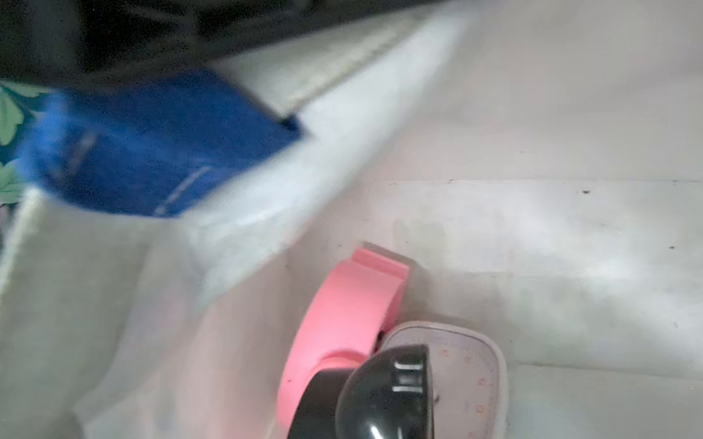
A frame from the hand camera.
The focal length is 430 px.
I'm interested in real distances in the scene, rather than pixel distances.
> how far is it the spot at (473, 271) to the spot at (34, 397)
23.5 cm or so.
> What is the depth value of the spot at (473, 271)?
Around 28.1 cm.
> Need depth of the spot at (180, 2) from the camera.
Roughly 6.5 cm.
